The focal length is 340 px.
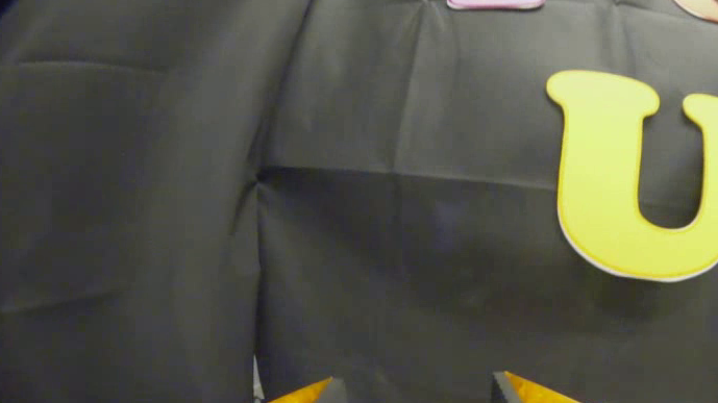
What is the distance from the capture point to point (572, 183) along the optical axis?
0.414 meters

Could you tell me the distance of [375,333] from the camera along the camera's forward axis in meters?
0.560

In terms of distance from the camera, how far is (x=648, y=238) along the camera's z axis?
0.341m

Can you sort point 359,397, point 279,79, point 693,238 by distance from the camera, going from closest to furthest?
point 693,238, point 359,397, point 279,79

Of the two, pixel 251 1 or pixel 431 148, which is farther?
pixel 251 1

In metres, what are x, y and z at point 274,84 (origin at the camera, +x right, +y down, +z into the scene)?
(-0.198, -0.297, 0.695)

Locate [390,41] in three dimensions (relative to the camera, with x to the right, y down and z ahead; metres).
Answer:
(0.050, -0.383, 0.624)

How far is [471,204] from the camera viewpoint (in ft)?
1.625

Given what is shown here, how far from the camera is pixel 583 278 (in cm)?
39.5

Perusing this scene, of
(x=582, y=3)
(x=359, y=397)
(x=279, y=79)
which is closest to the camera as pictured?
(x=582, y=3)

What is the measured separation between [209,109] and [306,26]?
1.168 feet

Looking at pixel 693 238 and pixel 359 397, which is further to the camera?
pixel 359 397

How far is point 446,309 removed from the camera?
0.499m

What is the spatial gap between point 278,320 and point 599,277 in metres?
0.634

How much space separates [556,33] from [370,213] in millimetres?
507

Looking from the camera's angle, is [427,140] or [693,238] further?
[427,140]

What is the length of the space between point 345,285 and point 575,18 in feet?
2.356

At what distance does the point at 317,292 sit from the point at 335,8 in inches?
29.86

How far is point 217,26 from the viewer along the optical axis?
554mm

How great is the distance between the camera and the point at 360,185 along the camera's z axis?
59.6cm

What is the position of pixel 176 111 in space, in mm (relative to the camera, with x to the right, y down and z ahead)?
(-340, -188, 527)

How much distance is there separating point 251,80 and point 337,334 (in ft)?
2.018

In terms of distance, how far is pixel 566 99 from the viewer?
0.426m
